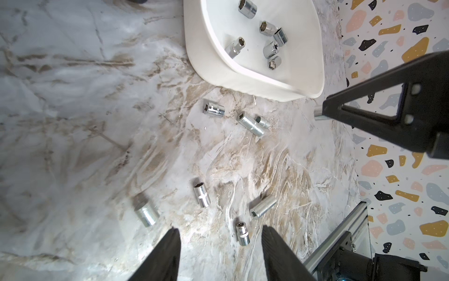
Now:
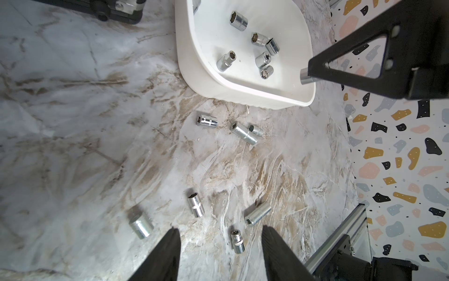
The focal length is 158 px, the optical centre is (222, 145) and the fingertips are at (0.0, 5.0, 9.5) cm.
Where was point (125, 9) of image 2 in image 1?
out of view
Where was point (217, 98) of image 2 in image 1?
[225, 87]
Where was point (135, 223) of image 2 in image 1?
[140, 210]
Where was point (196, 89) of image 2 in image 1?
[204, 76]
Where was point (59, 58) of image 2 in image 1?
[63, 35]
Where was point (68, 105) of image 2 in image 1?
[72, 84]
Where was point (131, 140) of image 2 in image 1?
[137, 125]
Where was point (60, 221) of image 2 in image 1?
[64, 205]
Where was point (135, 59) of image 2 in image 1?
[141, 41]
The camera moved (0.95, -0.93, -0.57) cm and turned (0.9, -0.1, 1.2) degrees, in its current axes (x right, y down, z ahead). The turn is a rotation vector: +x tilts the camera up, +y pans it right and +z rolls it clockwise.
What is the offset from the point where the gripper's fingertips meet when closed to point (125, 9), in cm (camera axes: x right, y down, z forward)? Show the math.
Match in image 1: out of view, so can't triangulate
Depth by eye ≈ 14.9 cm
Right of the camera ≈ -9.1 cm
Down from the camera ≈ -12.1 cm
From the fingertips = (right, down, depth) - fingertips = (-9.1, -12.1, 14.9) - (0.0, 5.0, 9.5) = (-9.1, -17.1, 5.4) cm
Between the fingers? no
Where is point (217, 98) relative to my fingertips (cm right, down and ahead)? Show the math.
Match in image 1: (225, 87)
Lens distortion: small
Without the rotation = (225, 87) rotated by (-0.9, 0.1, -1.2) degrees = (224, 90)
Disparity in y = 90 - 98 = -8 px, too small to triangulate
Depth by eye ≈ 22.2 cm
Right of the camera ≈ -0.6 cm
Down from the camera ≈ -6.2 cm
From the fingertips = (right, down, depth) - fingertips = (-0.6, -6.2, 22.2) - (0.0, 5.0, 9.5) = (-0.6, -11.2, 12.7) cm
Between the fingers? no
